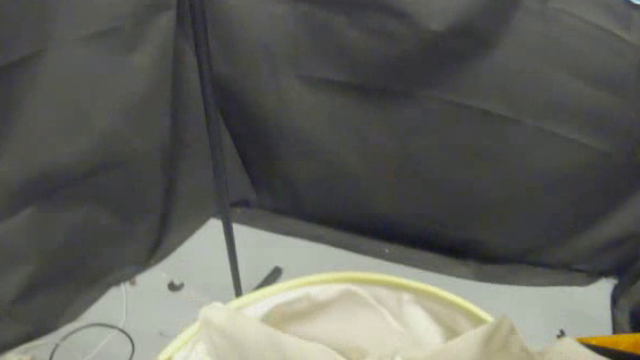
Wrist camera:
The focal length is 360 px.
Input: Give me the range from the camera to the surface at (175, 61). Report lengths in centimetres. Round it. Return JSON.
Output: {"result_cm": 58}
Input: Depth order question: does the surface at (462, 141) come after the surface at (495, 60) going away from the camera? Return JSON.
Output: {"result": true}
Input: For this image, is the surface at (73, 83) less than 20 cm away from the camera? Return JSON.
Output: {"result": false}
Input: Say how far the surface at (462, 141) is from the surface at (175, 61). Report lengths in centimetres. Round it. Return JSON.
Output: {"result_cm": 57}
